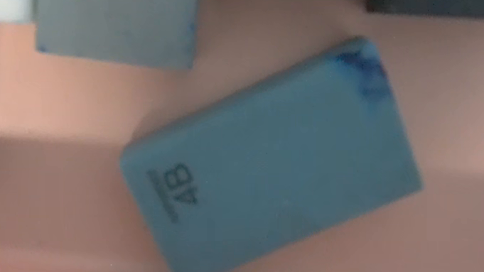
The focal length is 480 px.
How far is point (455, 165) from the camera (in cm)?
8.8
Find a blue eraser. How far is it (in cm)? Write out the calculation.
Position in the image: (288, 159)
Edge pixels: (144, 217), (397, 110)
Size in pixels = √((397 - 144)² + (217 - 110)²) = 275 px
Real size ≈ 4.3 cm
Depth = focal length · real size / size in pixels = 480 · 4.3 / 275 = 7.5 cm
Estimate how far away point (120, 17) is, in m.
0.072
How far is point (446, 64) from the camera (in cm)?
8.5
